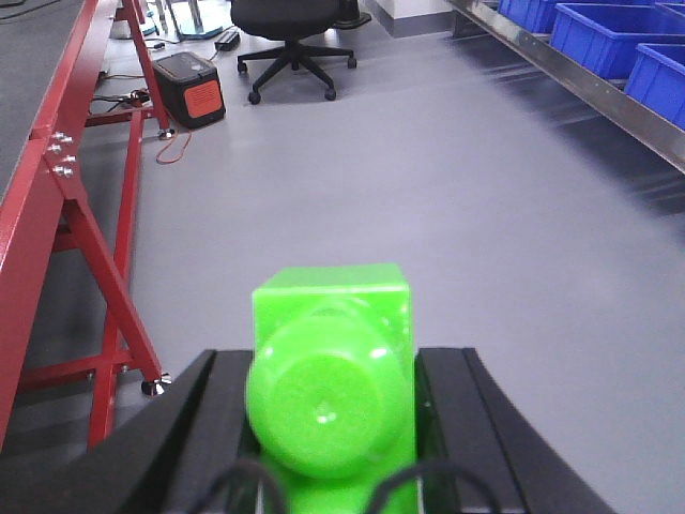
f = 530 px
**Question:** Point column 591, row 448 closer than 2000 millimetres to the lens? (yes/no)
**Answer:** yes

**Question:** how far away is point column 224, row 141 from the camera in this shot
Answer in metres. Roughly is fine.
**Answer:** roughly 2.37 metres

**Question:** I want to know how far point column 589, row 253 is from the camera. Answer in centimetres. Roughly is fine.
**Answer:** roughly 172 centimetres

